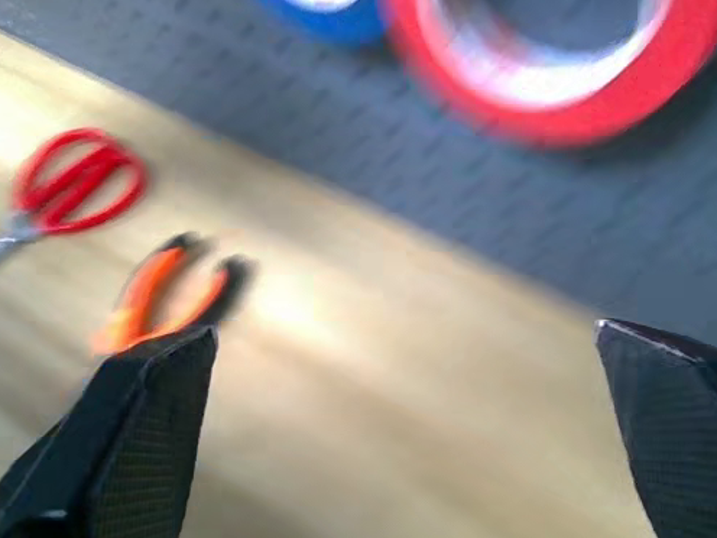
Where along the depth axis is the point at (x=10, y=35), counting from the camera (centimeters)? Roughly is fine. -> 50 centimeters
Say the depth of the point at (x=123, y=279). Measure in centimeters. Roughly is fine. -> 37 centimeters
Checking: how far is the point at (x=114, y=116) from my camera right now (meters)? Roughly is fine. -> 0.44 meters
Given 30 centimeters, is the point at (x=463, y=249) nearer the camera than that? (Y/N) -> N
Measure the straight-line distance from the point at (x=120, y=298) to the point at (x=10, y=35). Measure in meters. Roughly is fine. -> 0.30 meters
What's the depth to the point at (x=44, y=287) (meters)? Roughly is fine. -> 0.37 meters
